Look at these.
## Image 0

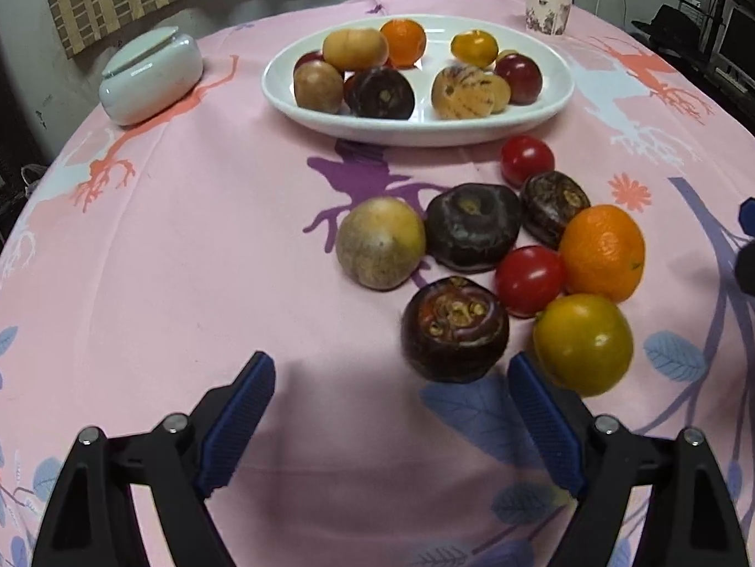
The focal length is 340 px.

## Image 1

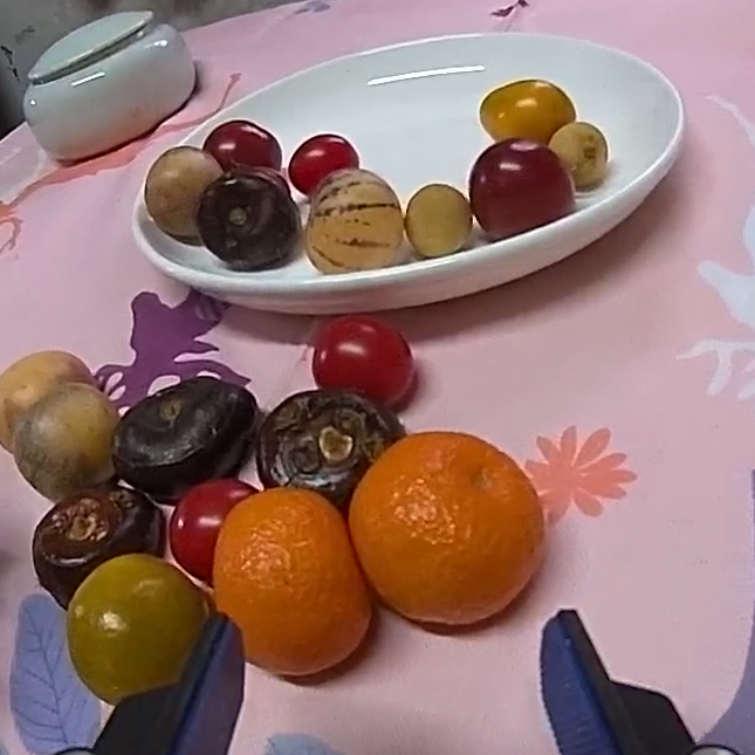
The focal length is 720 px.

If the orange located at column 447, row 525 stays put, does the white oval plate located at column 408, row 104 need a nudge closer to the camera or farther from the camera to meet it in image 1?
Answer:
Closer.
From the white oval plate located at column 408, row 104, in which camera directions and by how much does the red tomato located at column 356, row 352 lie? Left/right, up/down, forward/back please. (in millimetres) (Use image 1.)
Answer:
Left: 19 millimetres / down: 166 millimetres / back: 154 millimetres.
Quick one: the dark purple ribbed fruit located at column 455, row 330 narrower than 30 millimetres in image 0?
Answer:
No.
